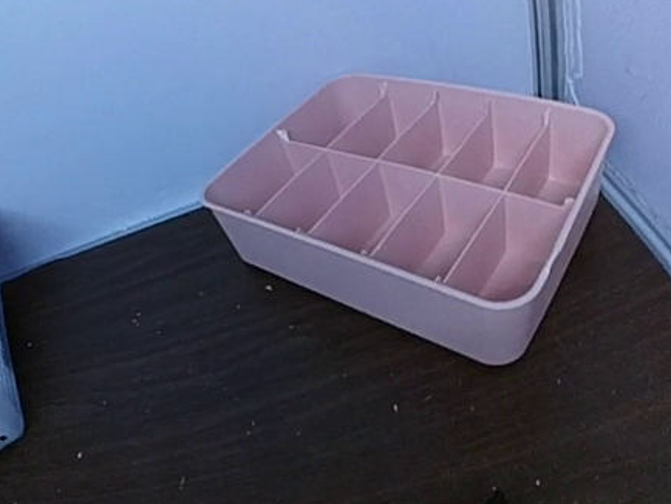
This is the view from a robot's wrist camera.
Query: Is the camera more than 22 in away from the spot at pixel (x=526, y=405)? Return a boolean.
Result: False
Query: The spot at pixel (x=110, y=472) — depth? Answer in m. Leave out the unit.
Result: 0.366
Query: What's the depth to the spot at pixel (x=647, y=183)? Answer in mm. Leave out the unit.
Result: 482
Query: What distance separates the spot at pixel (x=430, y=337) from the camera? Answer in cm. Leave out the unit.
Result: 38.0
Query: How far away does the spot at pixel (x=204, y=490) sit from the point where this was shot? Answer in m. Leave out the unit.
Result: 0.341
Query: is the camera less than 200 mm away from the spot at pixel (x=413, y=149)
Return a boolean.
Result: False
